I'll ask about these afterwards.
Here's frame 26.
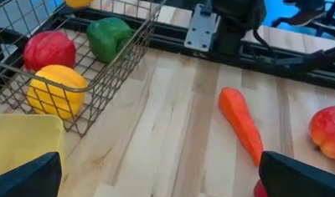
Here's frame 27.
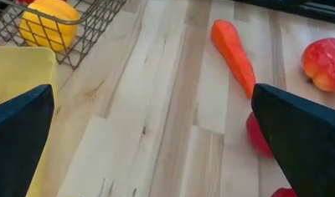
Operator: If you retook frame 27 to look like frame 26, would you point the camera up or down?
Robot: Up
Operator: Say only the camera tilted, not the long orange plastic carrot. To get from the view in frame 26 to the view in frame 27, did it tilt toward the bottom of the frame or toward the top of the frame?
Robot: Toward the bottom of the frame
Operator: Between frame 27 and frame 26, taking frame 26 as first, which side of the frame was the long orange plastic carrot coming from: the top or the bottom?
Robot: The bottom
